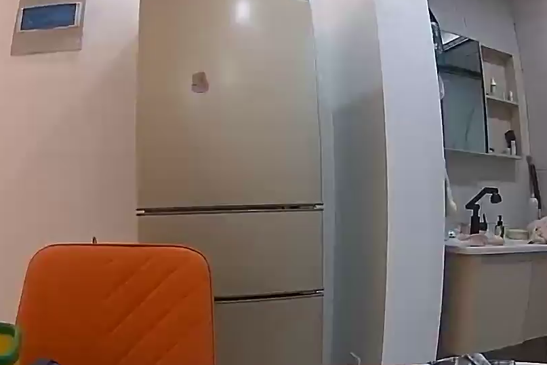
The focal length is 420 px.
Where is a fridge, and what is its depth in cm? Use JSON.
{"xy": [229, 148], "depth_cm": 112.0}
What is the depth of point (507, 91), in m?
1.792
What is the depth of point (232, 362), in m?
1.162
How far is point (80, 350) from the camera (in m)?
0.628
